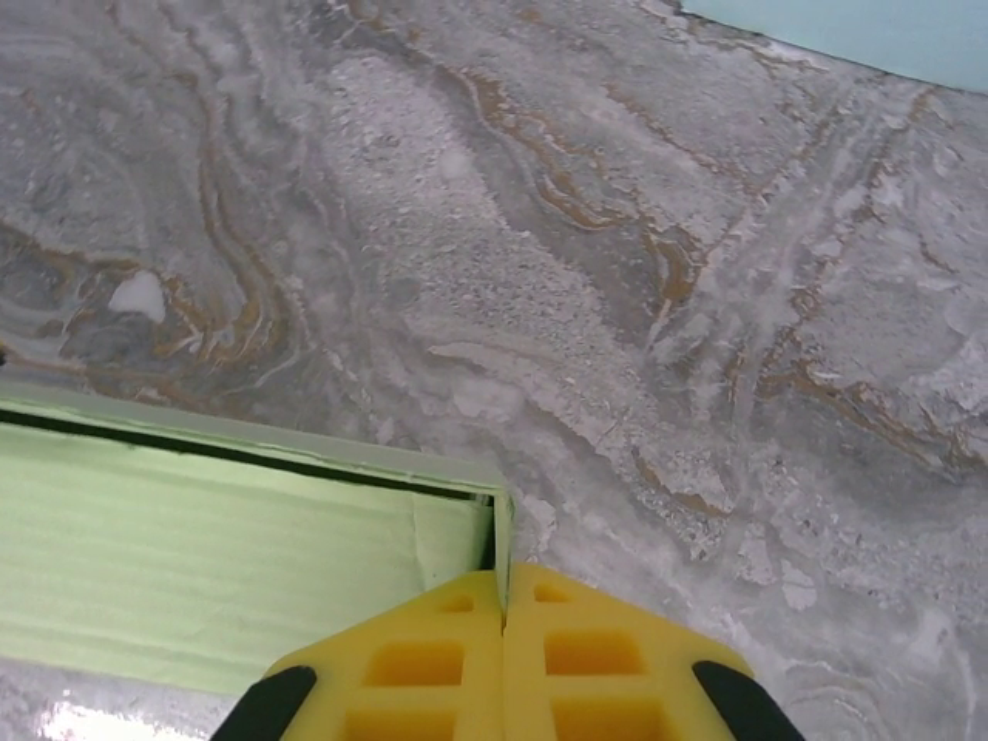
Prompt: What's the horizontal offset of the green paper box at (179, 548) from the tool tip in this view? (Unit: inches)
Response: 2.2 to the left

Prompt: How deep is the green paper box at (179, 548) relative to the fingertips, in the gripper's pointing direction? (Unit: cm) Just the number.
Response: 1.3

